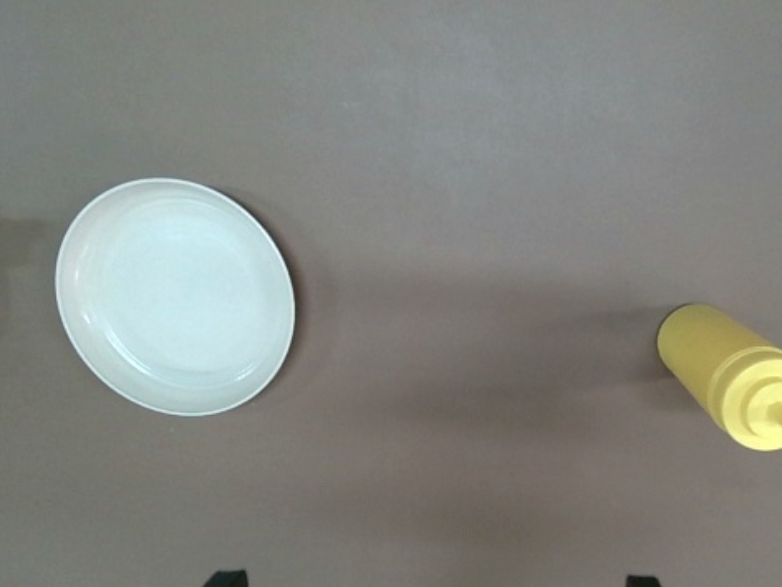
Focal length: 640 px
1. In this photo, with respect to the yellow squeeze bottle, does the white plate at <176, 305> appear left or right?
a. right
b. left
b. left
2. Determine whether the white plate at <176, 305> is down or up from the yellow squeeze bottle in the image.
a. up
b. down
a. up
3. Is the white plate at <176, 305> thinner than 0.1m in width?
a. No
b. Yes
a. No
